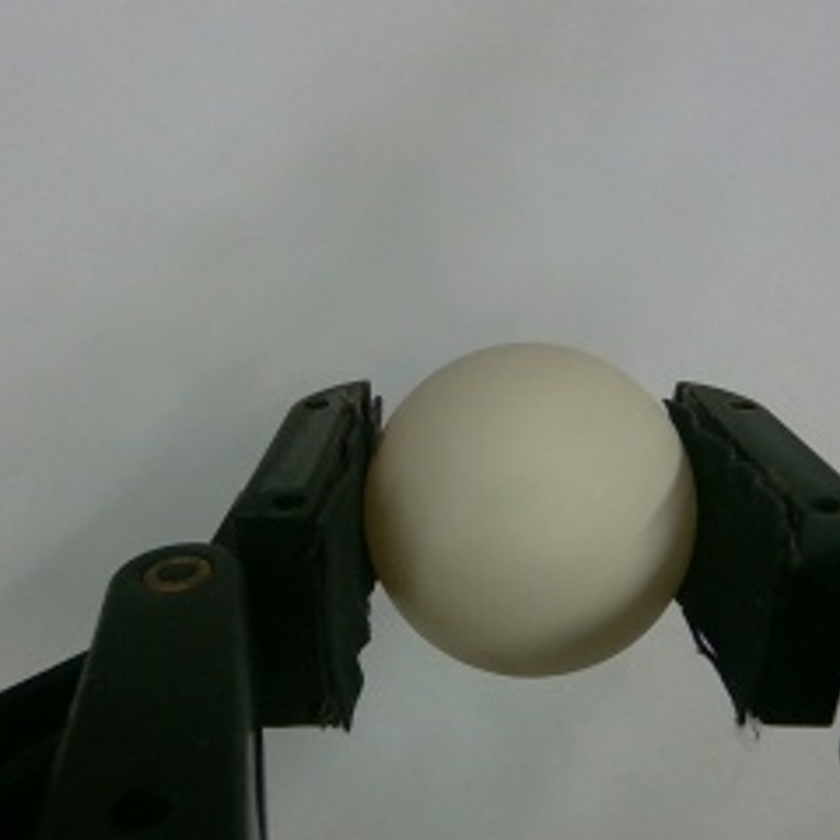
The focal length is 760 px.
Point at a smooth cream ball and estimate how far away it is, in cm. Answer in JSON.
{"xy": [530, 509], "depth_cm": 8.2}
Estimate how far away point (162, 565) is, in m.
0.072
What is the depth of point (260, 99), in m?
0.225
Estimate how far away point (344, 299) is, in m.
0.213
